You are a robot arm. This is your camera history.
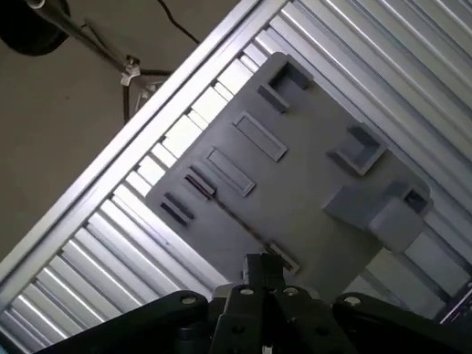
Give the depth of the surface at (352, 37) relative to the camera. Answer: 368 millimeters.
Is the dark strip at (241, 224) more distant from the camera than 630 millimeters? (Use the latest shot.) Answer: No.
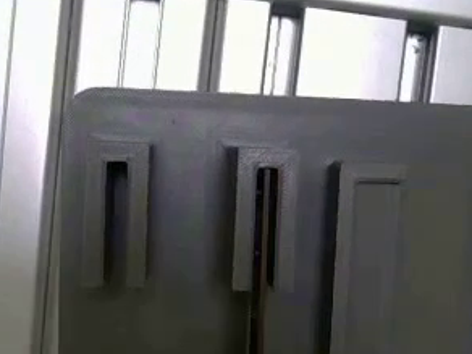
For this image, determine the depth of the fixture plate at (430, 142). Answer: 176 millimeters.
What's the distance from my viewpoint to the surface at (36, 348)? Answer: 173 millimeters.
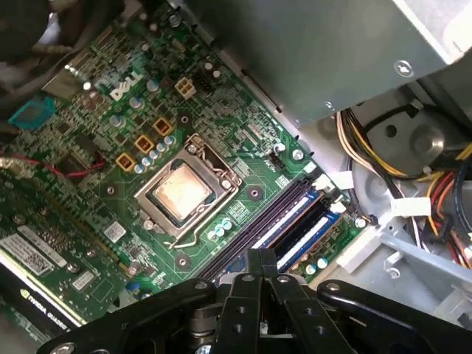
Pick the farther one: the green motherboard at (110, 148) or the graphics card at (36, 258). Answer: The green motherboard.
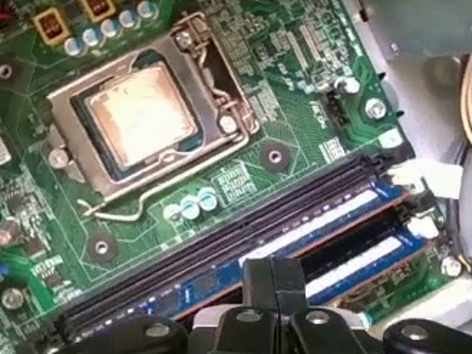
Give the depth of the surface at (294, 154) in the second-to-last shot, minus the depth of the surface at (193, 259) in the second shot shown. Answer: 51 millimeters.
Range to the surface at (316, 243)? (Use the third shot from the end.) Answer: 170 millimeters.
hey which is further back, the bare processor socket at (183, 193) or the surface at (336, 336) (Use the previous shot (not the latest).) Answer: The bare processor socket at (183, 193).
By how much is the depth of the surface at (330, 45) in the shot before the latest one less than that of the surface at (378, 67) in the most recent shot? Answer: 117 millimeters.
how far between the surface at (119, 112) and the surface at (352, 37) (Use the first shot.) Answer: 901 millimeters.
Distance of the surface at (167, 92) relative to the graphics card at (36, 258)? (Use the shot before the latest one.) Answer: 133 millimeters.
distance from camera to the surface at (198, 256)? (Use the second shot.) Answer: 169 millimeters.
